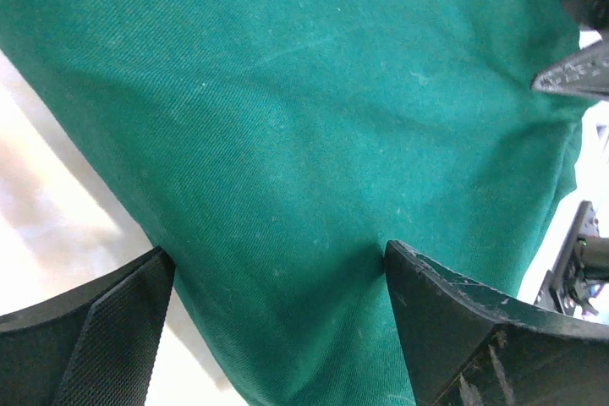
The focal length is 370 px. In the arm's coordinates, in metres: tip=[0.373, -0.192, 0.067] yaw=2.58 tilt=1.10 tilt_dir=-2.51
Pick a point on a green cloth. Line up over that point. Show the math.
Green cloth: at (303, 130)
Spot straight below the gripper: (281, 250)
Gap right in the image ≈ -0.004 m
Gap up in the image ≈ 0.045 m
Image right, in the arm's axes = (cos(yaw), sin(yaw)) = (cos(2.58), sin(2.58)) = (-0.846, 0.533)
Image up, in the arm's axes = (-sin(yaw), cos(yaw)) = (-0.533, -0.846)
Move = gap right * image right + gap up * image up = -0.004 * (-0.846, 0.533) + 0.045 * (-0.533, -0.846) = (-0.021, -0.040) m
New position = tip + move = (0.373, -0.192) + (-0.021, -0.040) = (0.352, -0.232) m
Distance to move = sqrt((-0.021)^2 + (-0.040)^2) = 0.045 m
Lined up to begin with (within 0.02 m)? 0.045 >= 0.02, so no
